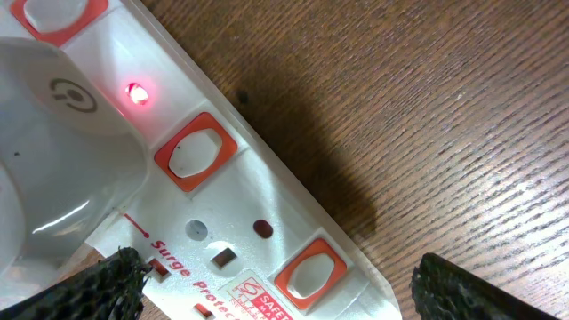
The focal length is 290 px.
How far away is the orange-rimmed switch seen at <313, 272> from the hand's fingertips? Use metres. 0.011
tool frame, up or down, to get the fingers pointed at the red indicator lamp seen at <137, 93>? up
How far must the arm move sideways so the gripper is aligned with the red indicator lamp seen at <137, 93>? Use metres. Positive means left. 0.042
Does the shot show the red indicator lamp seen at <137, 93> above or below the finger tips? above
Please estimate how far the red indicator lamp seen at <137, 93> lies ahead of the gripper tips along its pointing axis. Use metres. 0.011
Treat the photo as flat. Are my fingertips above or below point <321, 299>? above
